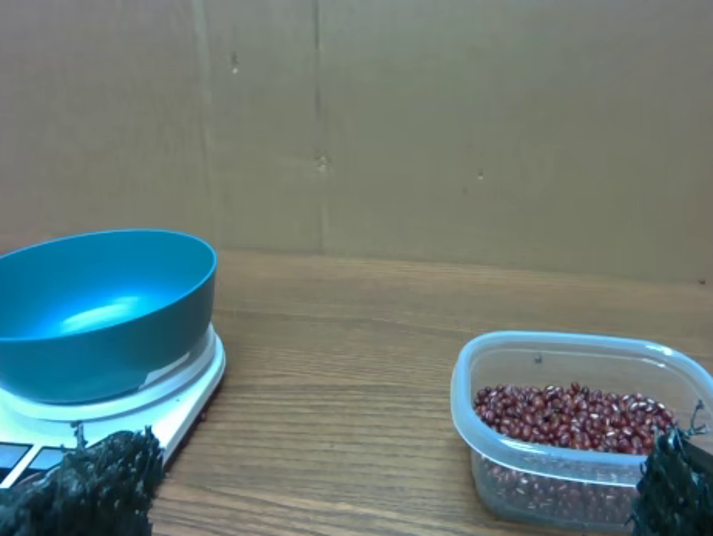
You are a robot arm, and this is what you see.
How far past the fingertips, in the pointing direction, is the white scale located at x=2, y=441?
16.6 cm

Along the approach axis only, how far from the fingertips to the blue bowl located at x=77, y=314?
27.8 cm

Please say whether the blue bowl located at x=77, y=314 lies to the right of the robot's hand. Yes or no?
no

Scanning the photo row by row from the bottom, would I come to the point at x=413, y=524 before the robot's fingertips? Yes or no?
yes

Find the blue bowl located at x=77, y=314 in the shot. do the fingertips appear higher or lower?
lower

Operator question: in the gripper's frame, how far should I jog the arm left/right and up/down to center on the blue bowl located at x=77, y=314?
left by 26.5 cm, down by 12.4 cm

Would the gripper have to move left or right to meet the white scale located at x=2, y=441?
left

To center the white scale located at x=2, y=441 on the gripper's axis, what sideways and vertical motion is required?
left by 25.3 cm, down by 15.2 cm

